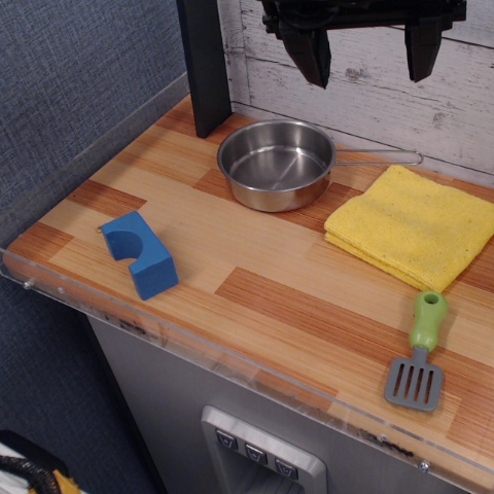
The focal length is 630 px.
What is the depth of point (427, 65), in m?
0.33
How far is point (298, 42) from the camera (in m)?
0.32
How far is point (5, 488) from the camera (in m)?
0.26
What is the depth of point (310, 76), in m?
0.35
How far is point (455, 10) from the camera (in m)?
0.30
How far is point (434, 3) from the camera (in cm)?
29.9
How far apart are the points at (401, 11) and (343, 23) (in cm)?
3.0
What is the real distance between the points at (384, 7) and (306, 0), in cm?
4.0
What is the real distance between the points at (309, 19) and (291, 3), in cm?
1.7
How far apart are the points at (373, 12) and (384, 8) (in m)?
0.006
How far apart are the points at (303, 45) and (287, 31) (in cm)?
1.2
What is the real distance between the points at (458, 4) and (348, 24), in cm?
5.5
